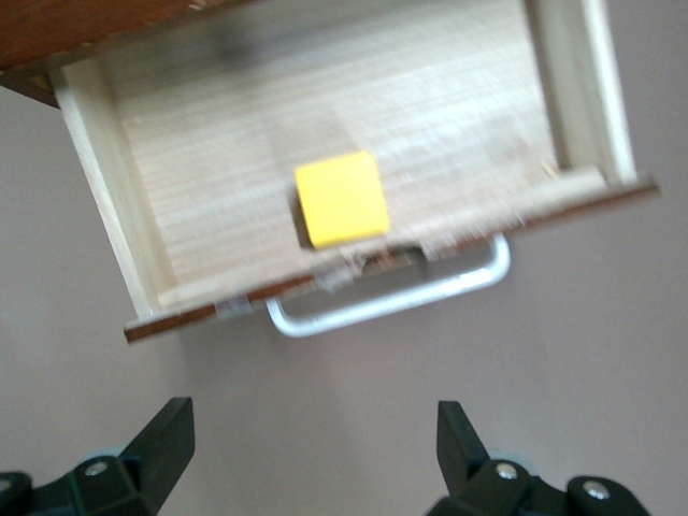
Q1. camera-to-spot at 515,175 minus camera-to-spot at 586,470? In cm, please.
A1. -14.1 centimetres

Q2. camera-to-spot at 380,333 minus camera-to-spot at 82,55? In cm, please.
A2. 21.6 centimetres

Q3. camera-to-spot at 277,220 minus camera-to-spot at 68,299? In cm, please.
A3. -12.3 centimetres

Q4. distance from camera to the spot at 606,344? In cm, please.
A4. 43.7 centimetres

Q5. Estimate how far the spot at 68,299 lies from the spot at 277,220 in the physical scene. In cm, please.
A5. 27.9 centimetres

